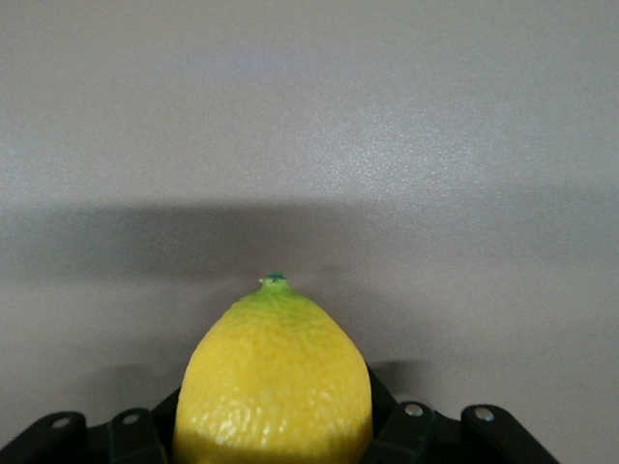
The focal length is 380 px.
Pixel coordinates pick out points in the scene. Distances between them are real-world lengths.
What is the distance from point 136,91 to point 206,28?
0.04 meters

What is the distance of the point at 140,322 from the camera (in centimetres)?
14.8

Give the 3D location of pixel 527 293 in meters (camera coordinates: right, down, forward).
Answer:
(0.086, 0.024, 0.148)

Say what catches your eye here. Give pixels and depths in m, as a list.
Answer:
- lemon [276, 382]: 0.094 m

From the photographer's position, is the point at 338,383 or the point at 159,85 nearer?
the point at 338,383

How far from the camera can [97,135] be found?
14.1 centimetres

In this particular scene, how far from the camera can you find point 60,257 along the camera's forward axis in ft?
0.48

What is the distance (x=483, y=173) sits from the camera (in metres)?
0.14

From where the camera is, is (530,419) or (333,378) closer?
(333,378)

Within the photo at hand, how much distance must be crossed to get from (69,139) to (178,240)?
0.184ft

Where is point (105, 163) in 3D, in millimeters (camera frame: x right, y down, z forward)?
(-79, -27, 142)

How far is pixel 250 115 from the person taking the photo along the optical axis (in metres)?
0.14

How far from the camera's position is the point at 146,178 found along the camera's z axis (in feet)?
0.47

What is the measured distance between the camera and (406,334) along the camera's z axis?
0.15 m

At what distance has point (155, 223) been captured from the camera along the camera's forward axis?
145mm

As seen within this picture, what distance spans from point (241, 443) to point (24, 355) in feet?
0.38

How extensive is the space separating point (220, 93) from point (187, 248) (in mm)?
61
